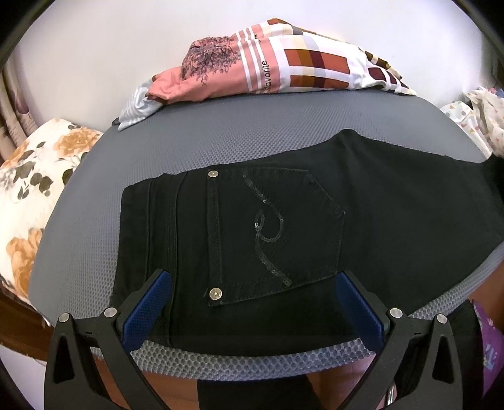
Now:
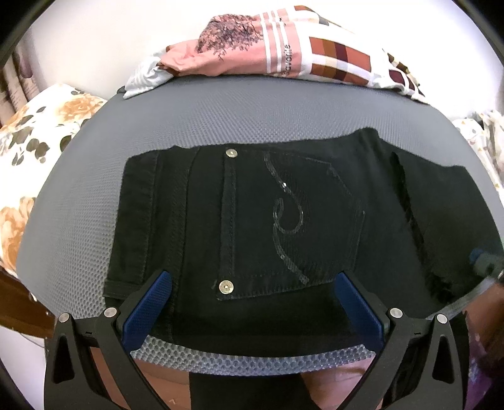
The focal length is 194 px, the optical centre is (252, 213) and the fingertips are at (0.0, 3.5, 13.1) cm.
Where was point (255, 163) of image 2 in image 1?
[235, 180]
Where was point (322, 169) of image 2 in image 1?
[299, 177]
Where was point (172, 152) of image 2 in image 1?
[163, 179]
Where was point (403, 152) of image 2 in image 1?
[384, 148]
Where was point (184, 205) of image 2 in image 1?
[175, 227]
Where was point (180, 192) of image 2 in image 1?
[171, 215]
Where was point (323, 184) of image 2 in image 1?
[301, 191]
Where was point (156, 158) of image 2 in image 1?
[149, 186]
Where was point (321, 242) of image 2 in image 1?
[302, 246]
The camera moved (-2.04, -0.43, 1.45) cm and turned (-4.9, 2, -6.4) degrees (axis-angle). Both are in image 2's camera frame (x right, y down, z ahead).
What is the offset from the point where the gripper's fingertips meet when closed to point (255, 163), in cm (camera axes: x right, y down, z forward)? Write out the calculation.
Same point in image 1: (235, 180)
Lens distortion: small
With the camera's turn undone = (235, 180) rotated by (4.9, -2, 6.4) degrees = (233, 160)
Disparity in x = 233 - 255 = -22 px
Pixels from centre = 233 - 252 = -19 px
Depth = (focal length * move right - pixels from centre * move ahead) / disparity = (194 * (-2.04) - (-19) * 1.45) / (-22) = (-395.76 - (-27.55)) / (-22) = -368.21 / (-22) = 16.7 cm
Right of the camera = (x - centre x) * depth / focal length = (255 - 252) * 16.7 / 194 = 0.3 cm
Down from the camera = (y - centre y) * depth / focal length = (163 - 213) * 16.7 / 194 = -4.3 cm
From the fingertips = (right, down, depth) - fingertips = (0.3, -4.3, 16.7) - (0.0, 3.5, 13.1) = (0.3, -7.8, 3.6) cm
Between the fingers? no
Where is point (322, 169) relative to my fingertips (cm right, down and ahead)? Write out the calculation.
Same point in image 1: (299, 177)
Lens distortion: too large to triangulate
Depth ≈ 17.1 cm
Right of the camera ≈ 6.6 cm
Down from the camera ≈ -4.1 cm
From the fingertips = (right, down, depth) - fingertips = (6.6, -4.1, 17.1) - (0.0, 3.5, 13.1) = (6.6, -7.6, 4.0) cm
Between the fingers? no
